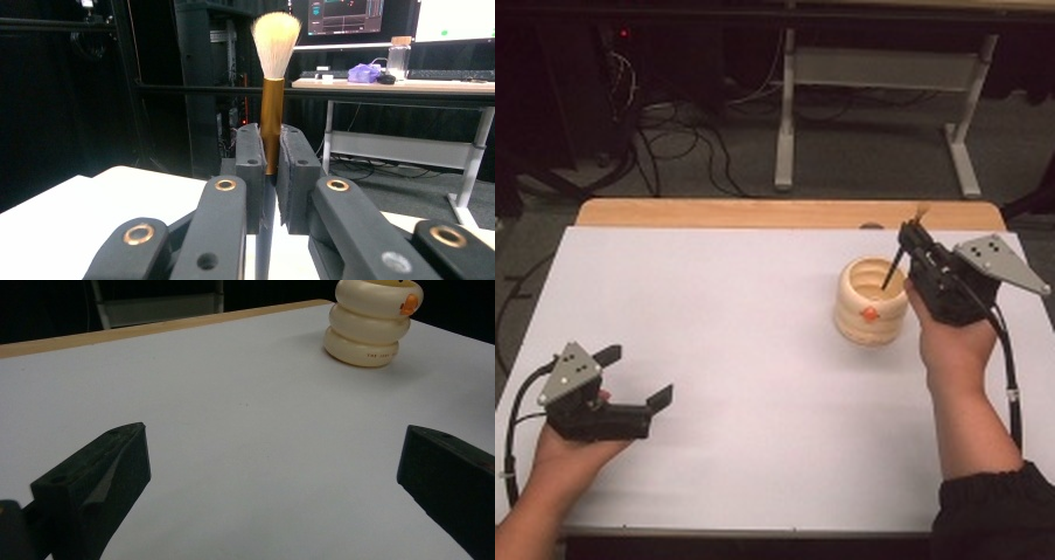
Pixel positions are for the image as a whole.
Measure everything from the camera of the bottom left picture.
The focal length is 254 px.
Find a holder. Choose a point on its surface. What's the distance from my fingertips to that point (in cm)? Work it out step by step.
Where the fingertips would meet: pixel (270, 434), depth ≈ 11.2 cm
Holder: pixel (370, 325), depth ≈ 30.1 cm
Forward = object depth - fingertip depth = 30.1 - 11.2 = 18.9 cm
Right of the fingertips ≈ 13.8 cm
Down from the fingertips ≈ -12.1 cm
Distance = √(forward² + right² + down²) = √(18.9² + 13.8² + (-12.1)²) = 26.3 cm
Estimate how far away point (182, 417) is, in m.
0.238
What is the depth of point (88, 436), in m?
0.208
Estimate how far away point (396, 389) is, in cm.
30.8
